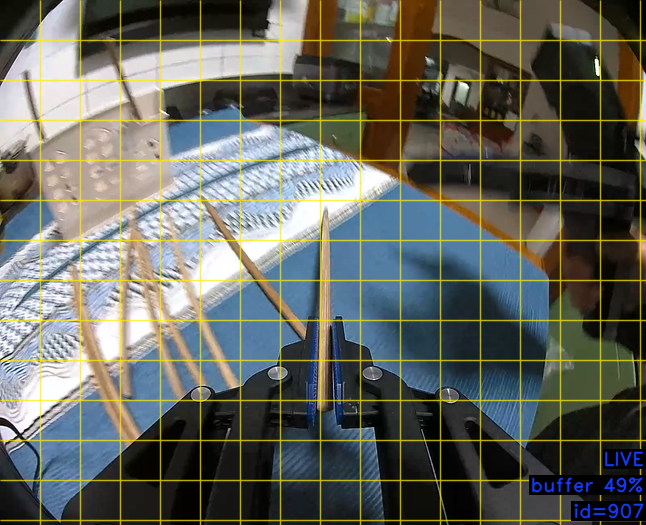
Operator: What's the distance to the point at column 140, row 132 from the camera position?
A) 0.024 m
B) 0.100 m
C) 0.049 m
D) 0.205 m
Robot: D) 0.205 m
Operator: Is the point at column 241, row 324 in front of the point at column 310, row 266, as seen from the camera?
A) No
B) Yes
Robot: B) Yes
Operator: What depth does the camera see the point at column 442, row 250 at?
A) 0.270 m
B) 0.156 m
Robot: A) 0.270 m
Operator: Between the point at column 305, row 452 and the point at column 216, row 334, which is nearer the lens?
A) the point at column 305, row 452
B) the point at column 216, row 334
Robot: A) the point at column 305, row 452
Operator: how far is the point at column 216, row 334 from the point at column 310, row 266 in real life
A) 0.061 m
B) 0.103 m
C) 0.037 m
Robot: B) 0.103 m
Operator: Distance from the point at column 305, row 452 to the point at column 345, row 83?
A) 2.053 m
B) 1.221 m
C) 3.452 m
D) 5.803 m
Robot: B) 1.221 m
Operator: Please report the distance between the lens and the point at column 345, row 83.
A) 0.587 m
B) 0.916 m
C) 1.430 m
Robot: B) 0.916 m
